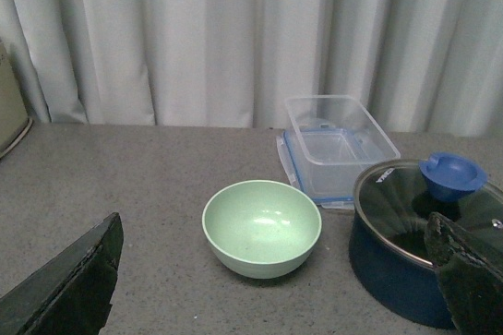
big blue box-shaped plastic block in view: no
